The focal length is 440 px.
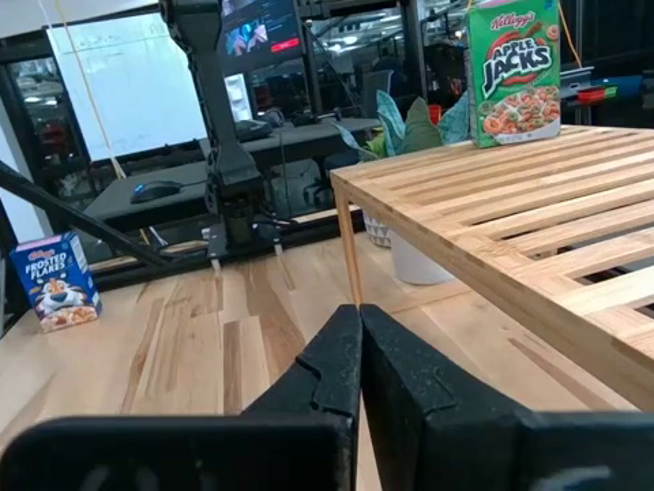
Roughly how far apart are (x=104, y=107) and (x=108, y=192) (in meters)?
2.426

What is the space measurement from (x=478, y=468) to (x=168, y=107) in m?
3.745

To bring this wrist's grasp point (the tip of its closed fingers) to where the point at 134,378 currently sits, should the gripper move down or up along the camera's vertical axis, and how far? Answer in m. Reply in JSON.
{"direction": "down", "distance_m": 0.123}

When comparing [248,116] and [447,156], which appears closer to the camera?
[447,156]

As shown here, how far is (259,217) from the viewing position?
79.1 centimetres

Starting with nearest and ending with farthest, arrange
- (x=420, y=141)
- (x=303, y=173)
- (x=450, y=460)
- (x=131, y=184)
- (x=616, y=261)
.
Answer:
(x=450, y=460)
(x=616, y=261)
(x=420, y=141)
(x=303, y=173)
(x=131, y=184)

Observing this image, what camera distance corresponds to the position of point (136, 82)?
10.929ft

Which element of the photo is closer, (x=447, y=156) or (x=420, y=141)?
(x=447, y=156)

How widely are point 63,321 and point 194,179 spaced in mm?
675

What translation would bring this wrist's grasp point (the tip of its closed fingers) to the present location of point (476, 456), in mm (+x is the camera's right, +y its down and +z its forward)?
(6, 2, -65)

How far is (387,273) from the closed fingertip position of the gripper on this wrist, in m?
0.506

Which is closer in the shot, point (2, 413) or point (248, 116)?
point (2, 413)

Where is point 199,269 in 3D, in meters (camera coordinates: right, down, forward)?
(-0.216, 0.040, 0.749)

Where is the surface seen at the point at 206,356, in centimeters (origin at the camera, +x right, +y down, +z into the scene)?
(-13.2, 12.1, 48.2)

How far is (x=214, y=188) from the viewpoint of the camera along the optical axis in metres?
0.710

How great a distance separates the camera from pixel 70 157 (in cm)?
341.8

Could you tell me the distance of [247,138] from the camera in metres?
1.254

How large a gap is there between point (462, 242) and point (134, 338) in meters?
0.469

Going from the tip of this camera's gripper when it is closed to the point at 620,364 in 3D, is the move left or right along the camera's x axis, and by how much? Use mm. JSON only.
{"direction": "right", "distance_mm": 75}

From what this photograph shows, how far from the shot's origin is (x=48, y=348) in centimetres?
56.6

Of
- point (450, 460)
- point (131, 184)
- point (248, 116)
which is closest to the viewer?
point (450, 460)

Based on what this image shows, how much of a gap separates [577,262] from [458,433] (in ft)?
0.514

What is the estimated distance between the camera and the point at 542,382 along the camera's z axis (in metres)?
0.359

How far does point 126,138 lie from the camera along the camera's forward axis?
11.154ft

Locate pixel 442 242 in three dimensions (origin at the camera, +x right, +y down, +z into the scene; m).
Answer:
(0.058, -0.002, 0.226)

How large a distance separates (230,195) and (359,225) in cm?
23.4

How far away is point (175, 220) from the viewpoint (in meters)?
1.097
